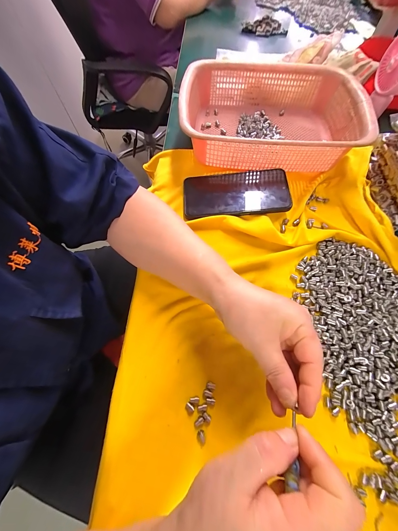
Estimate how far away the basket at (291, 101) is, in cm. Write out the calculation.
Opposite edges: (177, 111), (376, 120)
True size: about 34.8 cm
Apparent size = sqrt((376 - 177)^2 + (120 - 111)^2) = 199 px
Focal length: about 210 px
Depth = focal length * true size / apparent size = 210 * 34.8 / 199 = 36.7 cm
